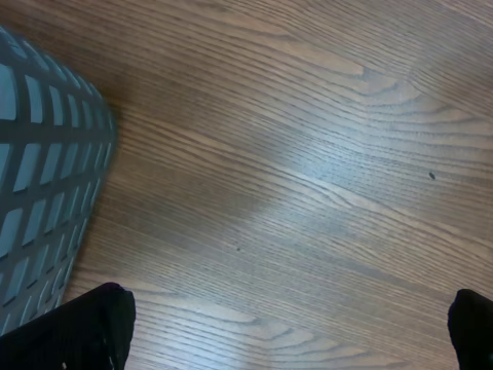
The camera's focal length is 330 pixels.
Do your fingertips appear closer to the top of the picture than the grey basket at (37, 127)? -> no
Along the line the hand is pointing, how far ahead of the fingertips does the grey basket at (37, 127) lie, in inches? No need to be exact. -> roughly 3 in
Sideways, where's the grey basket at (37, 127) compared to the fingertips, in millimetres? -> left 124 mm
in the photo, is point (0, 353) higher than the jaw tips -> no
